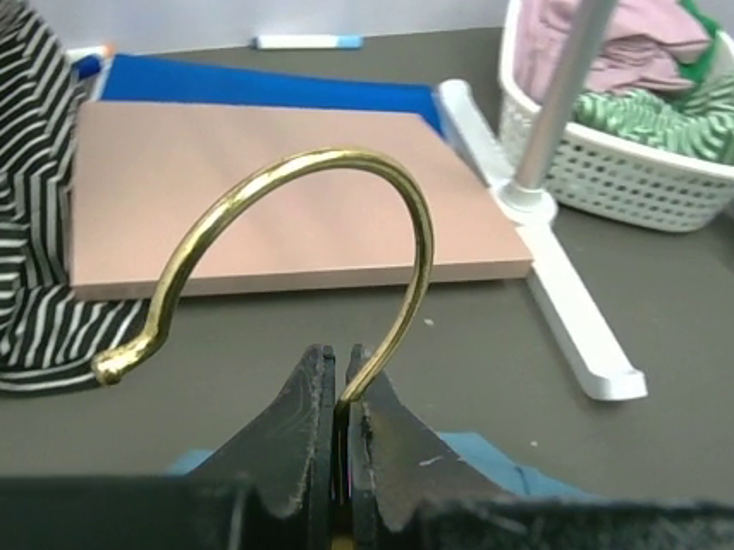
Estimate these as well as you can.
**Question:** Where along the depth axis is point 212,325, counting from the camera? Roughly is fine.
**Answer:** ~42 centimetres

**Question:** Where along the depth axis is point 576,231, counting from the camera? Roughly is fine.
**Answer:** ~57 centimetres

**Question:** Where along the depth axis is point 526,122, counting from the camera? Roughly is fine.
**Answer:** ~55 centimetres

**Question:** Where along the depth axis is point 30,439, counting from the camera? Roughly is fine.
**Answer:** ~35 centimetres

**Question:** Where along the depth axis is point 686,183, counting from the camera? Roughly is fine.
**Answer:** ~53 centimetres

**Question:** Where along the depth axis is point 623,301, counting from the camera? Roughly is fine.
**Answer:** ~52 centimetres

